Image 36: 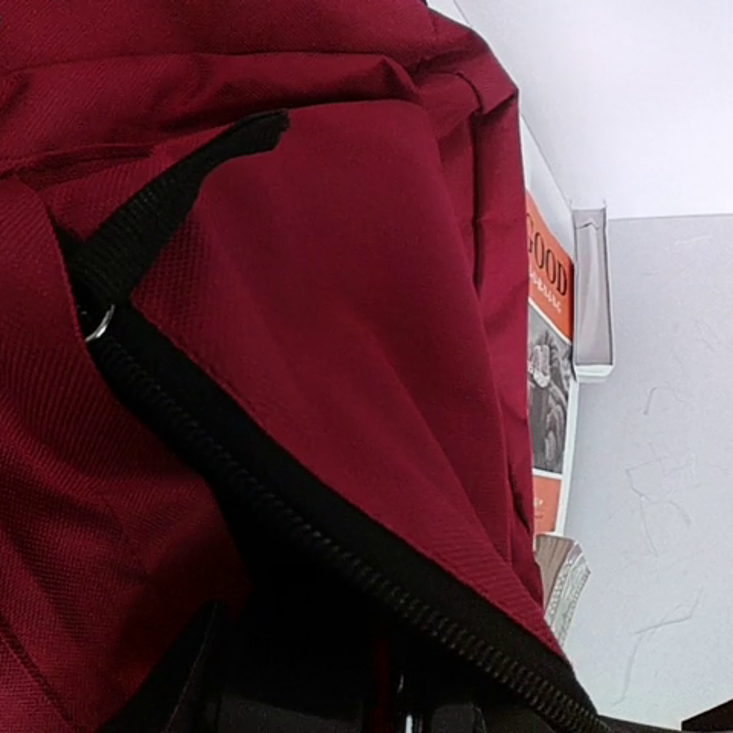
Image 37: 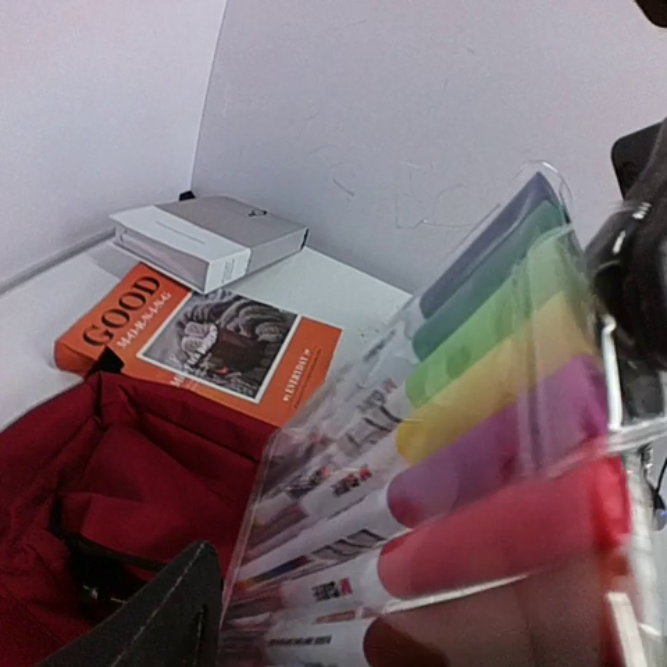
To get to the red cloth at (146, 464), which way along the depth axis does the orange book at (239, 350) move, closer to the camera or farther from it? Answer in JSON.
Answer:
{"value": "closer"}
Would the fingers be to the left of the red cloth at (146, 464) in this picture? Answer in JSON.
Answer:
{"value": false}
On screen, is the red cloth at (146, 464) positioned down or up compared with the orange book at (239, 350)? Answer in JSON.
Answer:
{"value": "down"}
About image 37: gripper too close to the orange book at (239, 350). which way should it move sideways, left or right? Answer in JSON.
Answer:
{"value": "right"}
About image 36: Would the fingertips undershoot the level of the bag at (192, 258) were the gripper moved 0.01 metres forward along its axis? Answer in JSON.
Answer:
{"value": true}
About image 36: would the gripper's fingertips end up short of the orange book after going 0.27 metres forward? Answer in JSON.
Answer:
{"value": true}
